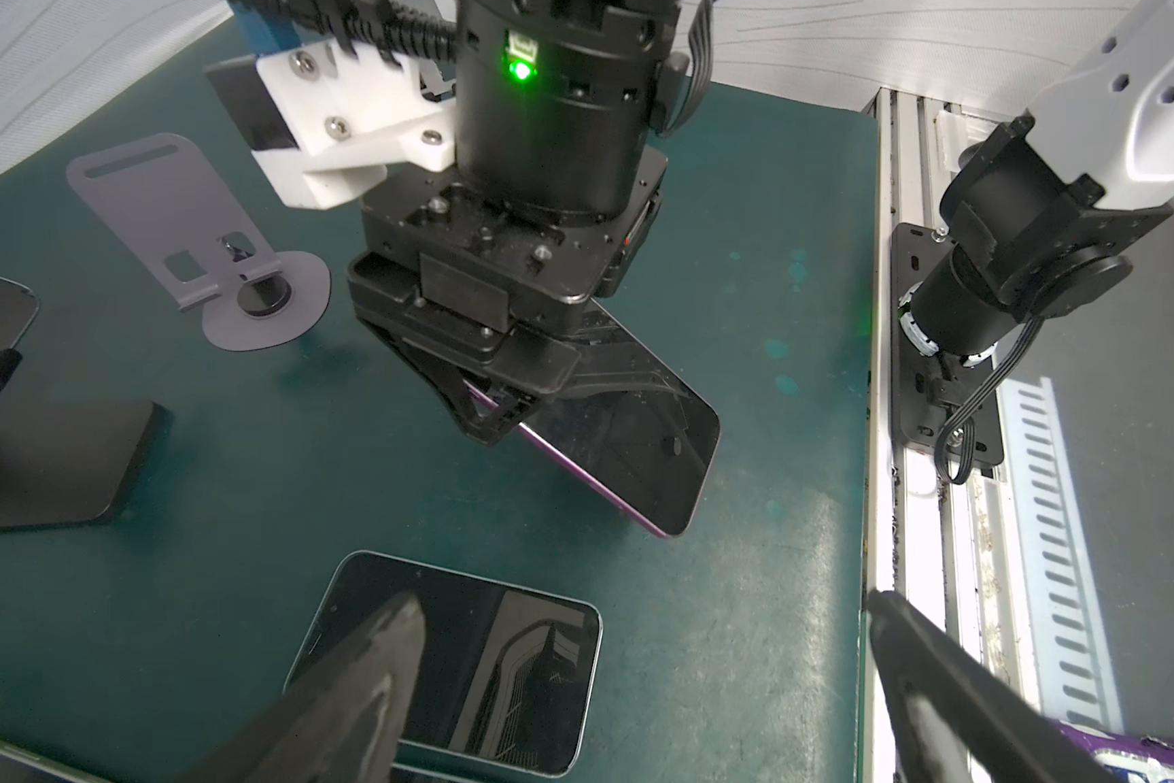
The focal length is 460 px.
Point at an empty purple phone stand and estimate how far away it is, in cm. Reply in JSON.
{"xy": [204, 251], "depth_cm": 27.4}
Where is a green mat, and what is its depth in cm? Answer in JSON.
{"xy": [741, 264], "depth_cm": 37.8}
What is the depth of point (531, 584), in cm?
25.7
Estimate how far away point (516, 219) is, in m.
0.13
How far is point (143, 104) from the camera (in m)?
0.43
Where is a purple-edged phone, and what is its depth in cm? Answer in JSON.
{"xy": [620, 448], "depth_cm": 20.9}
